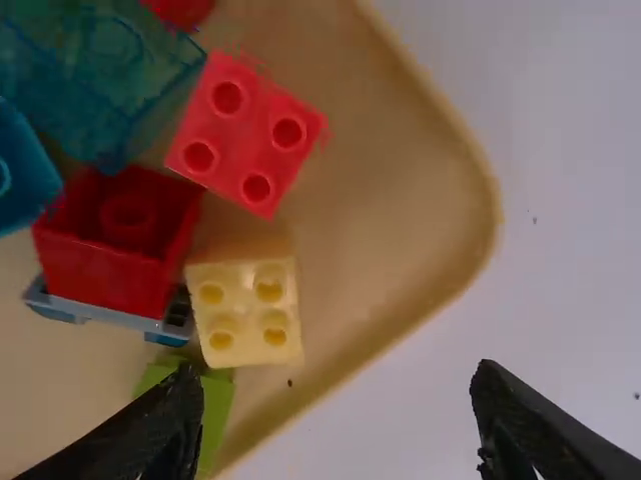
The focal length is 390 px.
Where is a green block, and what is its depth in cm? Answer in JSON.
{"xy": [216, 382], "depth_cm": 14.1}
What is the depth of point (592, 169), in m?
0.132
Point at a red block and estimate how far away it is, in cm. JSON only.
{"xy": [114, 239], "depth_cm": 10.2}
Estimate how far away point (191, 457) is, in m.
0.086
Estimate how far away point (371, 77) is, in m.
0.114
